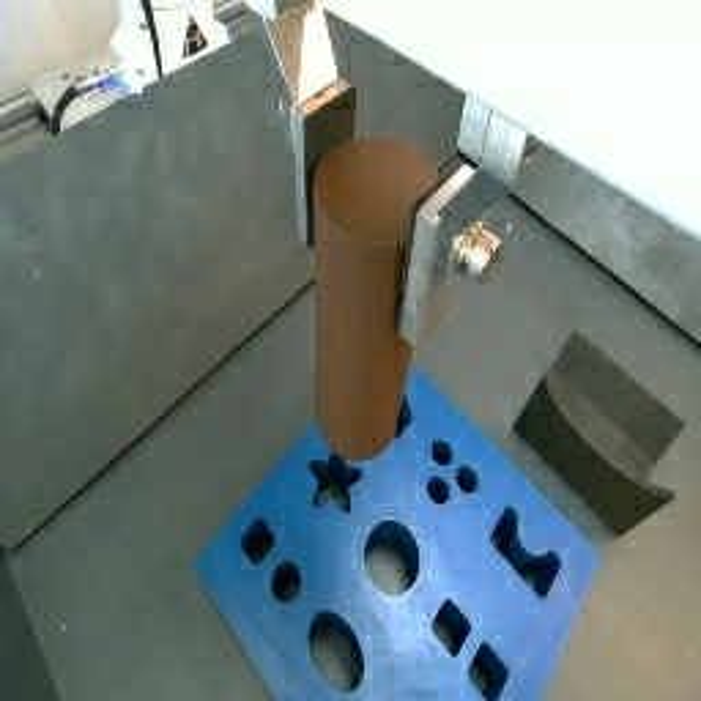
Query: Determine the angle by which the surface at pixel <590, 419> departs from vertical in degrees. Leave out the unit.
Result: 86
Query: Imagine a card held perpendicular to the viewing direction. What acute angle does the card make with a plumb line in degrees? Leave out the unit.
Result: 54
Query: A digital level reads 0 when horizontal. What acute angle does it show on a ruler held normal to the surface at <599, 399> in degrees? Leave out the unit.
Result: 38
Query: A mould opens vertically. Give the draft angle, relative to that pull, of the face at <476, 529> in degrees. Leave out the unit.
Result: 90
